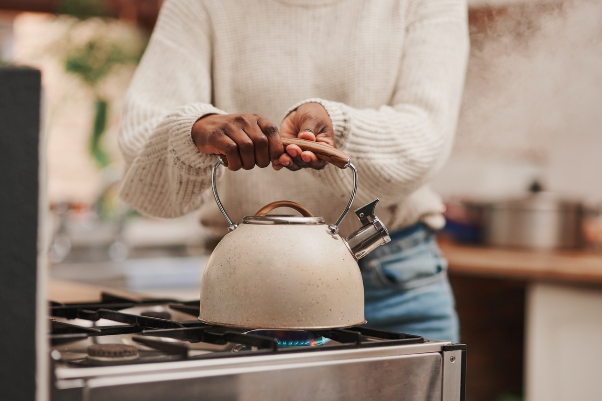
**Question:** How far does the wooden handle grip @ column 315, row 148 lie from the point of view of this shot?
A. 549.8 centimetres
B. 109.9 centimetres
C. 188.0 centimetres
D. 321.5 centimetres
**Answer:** B

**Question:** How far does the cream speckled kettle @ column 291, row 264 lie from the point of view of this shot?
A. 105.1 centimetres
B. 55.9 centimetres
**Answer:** A

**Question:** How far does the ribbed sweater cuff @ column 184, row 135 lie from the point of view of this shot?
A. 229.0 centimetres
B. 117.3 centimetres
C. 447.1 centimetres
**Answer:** B

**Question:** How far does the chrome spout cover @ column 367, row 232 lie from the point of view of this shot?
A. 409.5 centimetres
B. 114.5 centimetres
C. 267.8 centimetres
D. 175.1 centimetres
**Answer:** B

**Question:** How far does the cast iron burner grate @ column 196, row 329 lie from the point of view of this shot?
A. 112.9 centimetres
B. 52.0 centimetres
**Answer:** A

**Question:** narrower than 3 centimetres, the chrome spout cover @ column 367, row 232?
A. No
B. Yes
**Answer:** A

